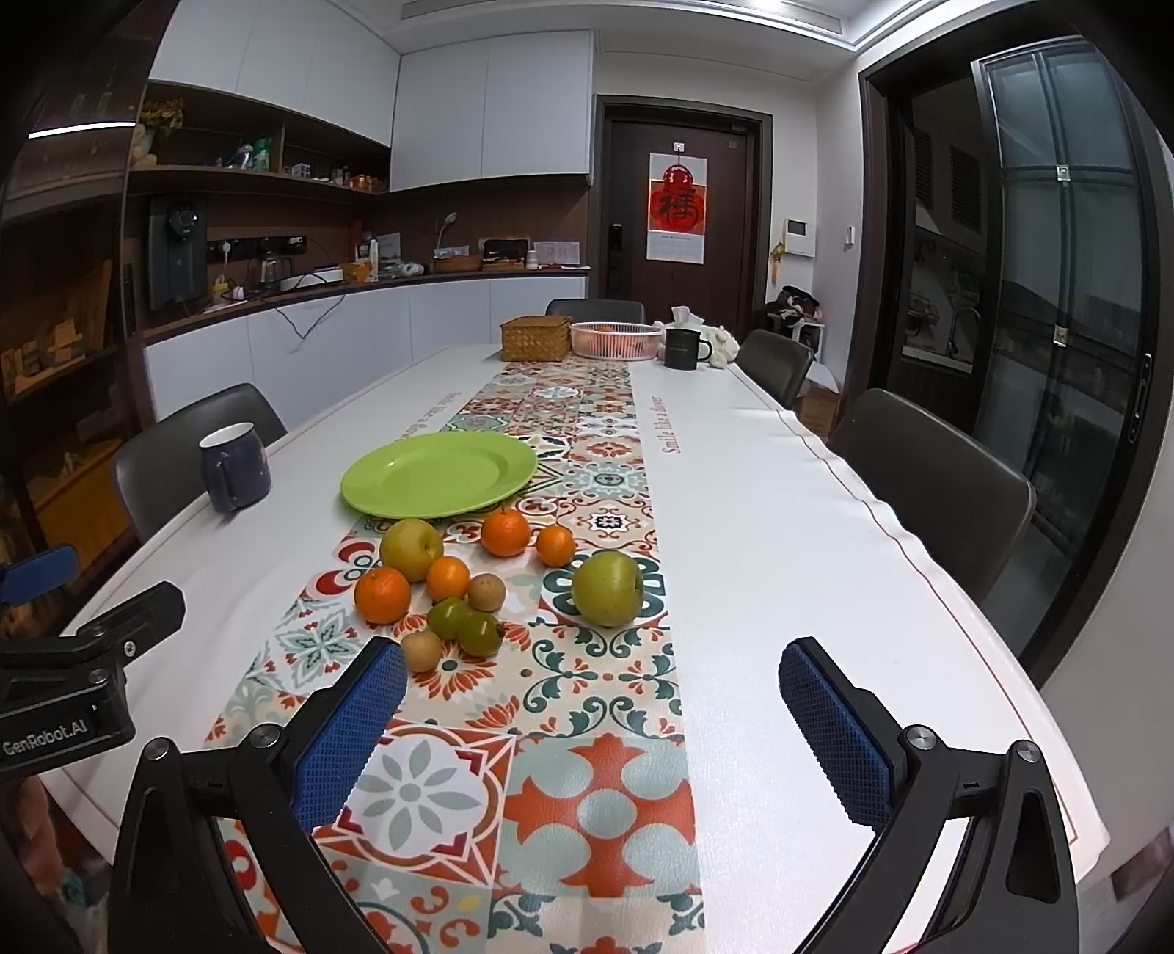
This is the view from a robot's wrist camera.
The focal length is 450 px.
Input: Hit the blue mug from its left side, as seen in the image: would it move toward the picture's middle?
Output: yes
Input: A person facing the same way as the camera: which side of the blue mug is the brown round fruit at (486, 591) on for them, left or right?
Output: right
